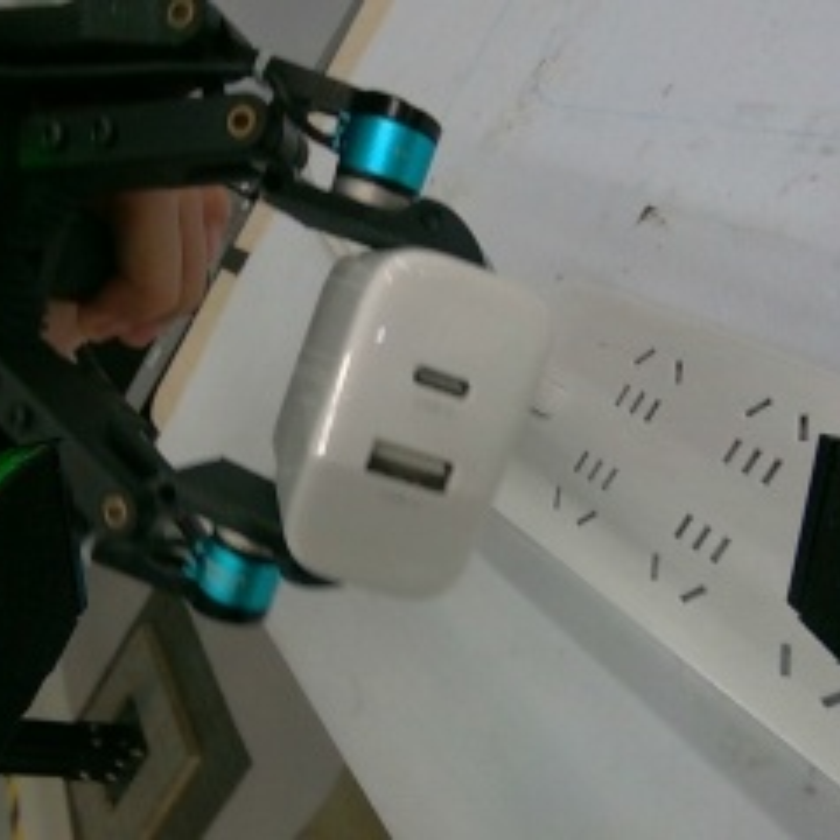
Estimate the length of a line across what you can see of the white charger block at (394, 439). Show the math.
Real size ≈ 4.8 cm
Edge pixels: (346, 578), (456, 261)
Size in the image = √((456 - 346)² + (578 - 261)²) = 336 px
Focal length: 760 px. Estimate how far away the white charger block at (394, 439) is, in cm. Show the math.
Depth = focal length × real size / size in the image = 760 × 4.8 / 336 = 10.9 cm
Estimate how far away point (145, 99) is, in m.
0.141
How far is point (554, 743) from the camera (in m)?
0.255
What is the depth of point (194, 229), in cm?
19.5
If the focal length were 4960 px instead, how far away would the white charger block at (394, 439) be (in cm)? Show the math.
Depth = focal length × real size / size in the image = 4960 × 4.8 / 336 = 70.9 cm
